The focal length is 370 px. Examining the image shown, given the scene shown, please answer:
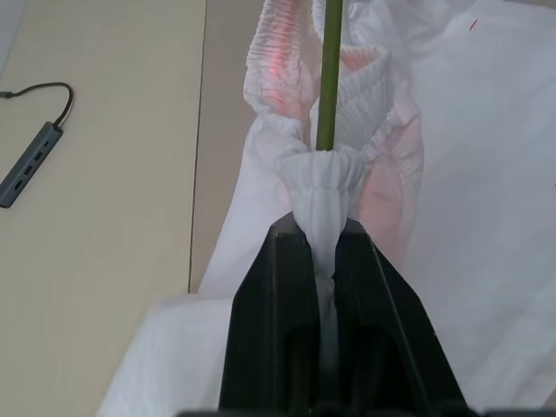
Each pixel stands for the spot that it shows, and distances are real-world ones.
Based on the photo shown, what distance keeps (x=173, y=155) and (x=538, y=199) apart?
287 millimetres

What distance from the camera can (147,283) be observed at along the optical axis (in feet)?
0.991

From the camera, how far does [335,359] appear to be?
0.069 m

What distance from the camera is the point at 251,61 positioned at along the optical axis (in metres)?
0.136

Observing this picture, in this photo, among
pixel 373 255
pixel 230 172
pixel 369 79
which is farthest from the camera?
pixel 230 172

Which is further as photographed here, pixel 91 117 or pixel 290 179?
pixel 91 117

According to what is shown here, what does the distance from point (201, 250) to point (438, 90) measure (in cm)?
21.2

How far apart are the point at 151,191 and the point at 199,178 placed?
0.054m

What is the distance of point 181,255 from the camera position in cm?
29.7

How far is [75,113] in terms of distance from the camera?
1.456 ft

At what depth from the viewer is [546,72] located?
231 mm

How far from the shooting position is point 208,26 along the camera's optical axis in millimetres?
395

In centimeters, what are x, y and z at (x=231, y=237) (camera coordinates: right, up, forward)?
(-3.4, -2.2, 26.7)

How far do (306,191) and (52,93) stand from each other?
0.537 metres

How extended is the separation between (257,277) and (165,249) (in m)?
0.256

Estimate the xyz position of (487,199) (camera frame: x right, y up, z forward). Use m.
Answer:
(0.123, 0.005, 0.214)

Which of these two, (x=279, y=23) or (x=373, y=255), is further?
(x=279, y=23)

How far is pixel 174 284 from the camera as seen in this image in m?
0.289

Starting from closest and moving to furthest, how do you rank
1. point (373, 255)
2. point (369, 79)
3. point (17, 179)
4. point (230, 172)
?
point (373, 255)
point (369, 79)
point (230, 172)
point (17, 179)

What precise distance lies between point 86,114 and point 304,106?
404mm

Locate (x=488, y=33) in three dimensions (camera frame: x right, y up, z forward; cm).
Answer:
(14.9, 12.5, 25.5)

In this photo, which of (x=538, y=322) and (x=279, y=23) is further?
(x=538, y=322)

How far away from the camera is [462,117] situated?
0.239m
